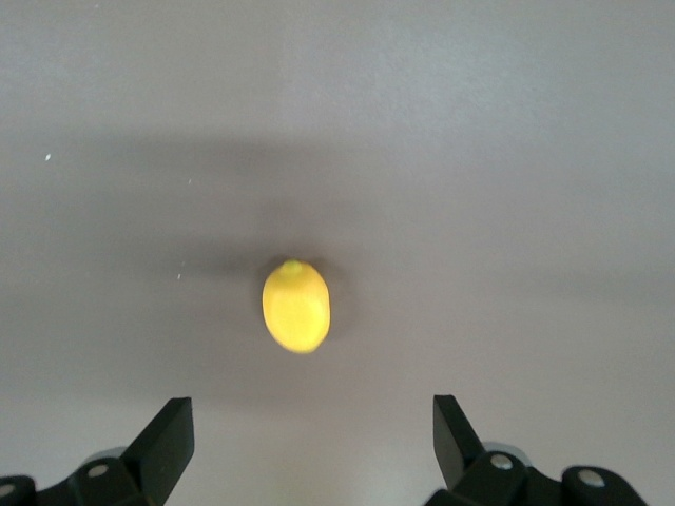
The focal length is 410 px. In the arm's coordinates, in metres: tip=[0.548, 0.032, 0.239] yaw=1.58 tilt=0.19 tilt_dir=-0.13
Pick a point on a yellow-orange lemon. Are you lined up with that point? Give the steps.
Yellow-orange lemon: at (296, 307)
Going straight down, the gripper lands at: (332, 241)
Offset right in the image ~ -0.031 m
Offset up in the image ~ -0.047 m
Image right, in the arm's axes = (cos(yaw), sin(yaw)) = (cos(1.58), sin(1.58)) = (-0.009, 1.000)
Image up, in the arm's axes = (-sin(yaw), cos(yaw)) = (-1.000, -0.009)
Move = offset right * image right + offset up * image up = -0.031 * (-0.009, 1.000) + (-0.047) * (-1.000, -0.009) = (0.047, -0.031) m
Target = tip + move = (0.548, 0.032) + (0.047, -0.031) = (0.595, 0.001) m
Distance to move = sqrt(0.047**2 + (-0.031)**2) = 0.056 m
Lined up (within 0.02 m)? 0.056 >= 0.02, so no
